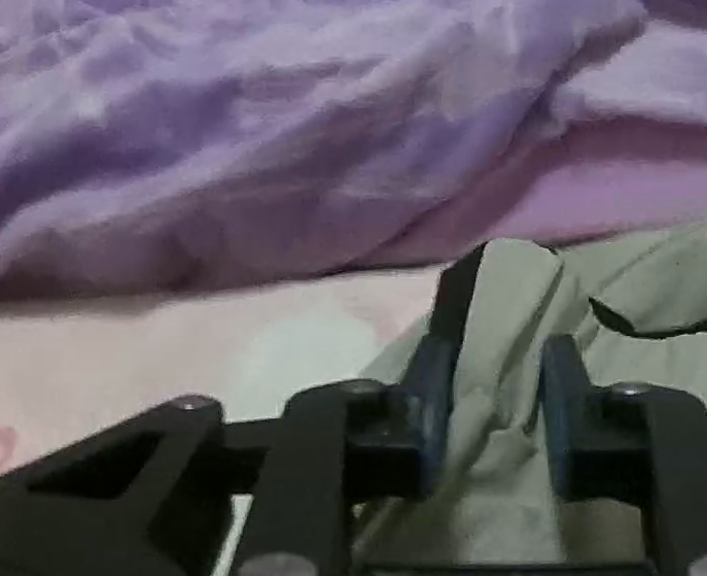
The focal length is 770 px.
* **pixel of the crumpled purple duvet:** (x=283, y=32)
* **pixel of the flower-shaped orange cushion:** no flower-shaped orange cushion visible
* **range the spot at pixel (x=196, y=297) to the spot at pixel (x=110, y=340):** 35 millimeters
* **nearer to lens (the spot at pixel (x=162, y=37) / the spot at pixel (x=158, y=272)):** the spot at pixel (x=158, y=272)
